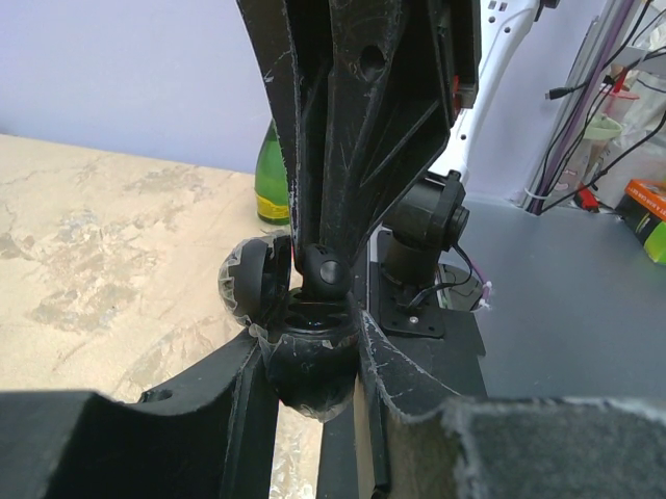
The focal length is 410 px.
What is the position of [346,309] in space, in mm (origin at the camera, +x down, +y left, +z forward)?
(18, -2, 128)

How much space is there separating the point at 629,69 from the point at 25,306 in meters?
0.86

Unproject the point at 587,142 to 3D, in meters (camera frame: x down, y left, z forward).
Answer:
(-0.190, -0.428, 0.693)

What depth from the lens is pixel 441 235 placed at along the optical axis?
1.364ft

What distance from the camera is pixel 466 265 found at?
55.9 cm

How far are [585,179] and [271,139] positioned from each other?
0.58 m

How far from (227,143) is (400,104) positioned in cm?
62.8

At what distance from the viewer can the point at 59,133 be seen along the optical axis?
734 mm

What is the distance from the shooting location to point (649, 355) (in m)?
0.46

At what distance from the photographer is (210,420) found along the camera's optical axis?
5.6 centimetres

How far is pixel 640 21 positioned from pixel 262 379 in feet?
2.49

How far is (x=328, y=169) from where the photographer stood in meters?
0.13

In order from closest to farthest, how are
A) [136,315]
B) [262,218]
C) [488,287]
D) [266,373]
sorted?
[266,373]
[136,315]
[488,287]
[262,218]

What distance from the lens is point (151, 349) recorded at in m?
0.38

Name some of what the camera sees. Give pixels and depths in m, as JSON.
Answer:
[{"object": "black rounded charging case", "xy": [312, 383], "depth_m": 0.105}, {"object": "green bottle", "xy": [273, 182], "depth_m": 0.542}, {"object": "earbud", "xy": [329, 272], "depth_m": 0.133}]

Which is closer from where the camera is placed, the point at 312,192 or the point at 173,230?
the point at 312,192

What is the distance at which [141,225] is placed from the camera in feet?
1.75

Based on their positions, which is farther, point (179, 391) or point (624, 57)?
point (624, 57)
